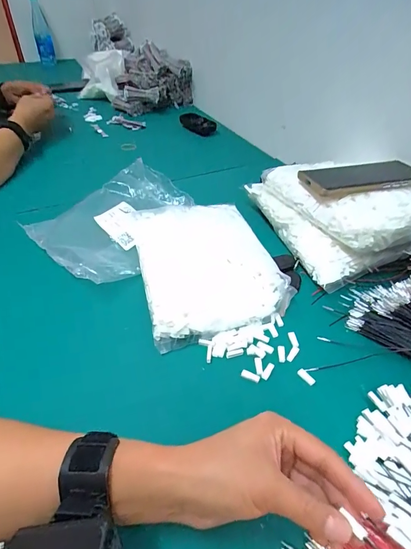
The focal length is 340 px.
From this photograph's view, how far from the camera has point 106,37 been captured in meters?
1.685

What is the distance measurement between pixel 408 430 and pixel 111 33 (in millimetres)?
1968

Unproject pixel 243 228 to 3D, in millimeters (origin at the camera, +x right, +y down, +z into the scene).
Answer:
(55, -68, 505)

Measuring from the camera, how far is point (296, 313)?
446 mm

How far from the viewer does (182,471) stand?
228 millimetres

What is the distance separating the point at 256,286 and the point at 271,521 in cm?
24.4

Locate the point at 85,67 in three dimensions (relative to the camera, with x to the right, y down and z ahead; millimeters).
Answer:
(-438, -756, 1259)

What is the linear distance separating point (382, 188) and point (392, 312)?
0.179 meters

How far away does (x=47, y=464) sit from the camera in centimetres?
25.5

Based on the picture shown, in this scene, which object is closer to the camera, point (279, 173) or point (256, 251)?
point (256, 251)

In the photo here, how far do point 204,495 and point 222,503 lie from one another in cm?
1.2

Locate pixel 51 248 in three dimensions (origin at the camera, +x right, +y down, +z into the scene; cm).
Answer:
(-20.7, -3.5, 46.4)

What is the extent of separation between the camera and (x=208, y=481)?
0.729ft

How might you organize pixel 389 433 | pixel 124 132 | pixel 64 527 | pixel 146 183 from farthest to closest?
pixel 124 132 → pixel 146 183 → pixel 389 433 → pixel 64 527

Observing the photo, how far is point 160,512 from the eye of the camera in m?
0.234

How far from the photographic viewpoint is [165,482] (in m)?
0.227

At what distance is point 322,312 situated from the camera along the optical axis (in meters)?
0.443

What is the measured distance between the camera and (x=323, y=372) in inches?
14.89

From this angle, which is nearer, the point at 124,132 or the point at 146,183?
the point at 146,183

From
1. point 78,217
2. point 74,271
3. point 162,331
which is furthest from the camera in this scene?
point 78,217

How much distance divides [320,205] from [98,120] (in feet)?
2.440

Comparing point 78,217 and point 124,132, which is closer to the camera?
point 78,217

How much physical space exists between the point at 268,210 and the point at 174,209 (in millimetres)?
155
